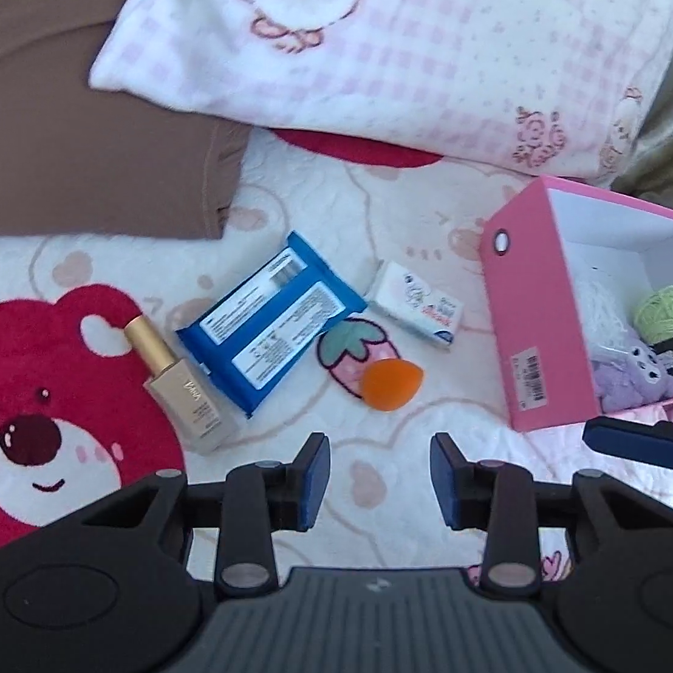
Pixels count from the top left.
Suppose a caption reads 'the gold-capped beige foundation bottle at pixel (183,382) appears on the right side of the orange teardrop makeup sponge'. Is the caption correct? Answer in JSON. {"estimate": "no"}
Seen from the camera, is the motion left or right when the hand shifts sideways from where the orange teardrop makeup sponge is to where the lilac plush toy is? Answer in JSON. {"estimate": "right"}
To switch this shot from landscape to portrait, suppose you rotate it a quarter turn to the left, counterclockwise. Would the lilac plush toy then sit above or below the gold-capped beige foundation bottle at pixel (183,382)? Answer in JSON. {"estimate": "above"}
